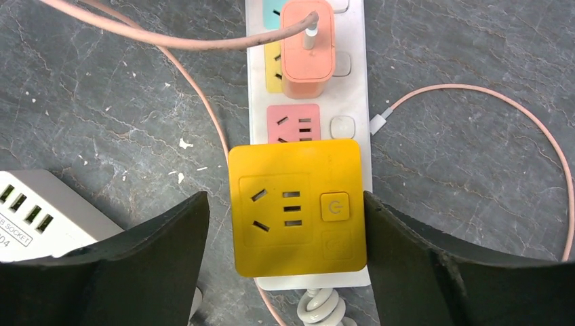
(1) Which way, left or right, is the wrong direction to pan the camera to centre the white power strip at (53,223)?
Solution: Right.
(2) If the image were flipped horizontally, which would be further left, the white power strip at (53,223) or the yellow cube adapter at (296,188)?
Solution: The yellow cube adapter.
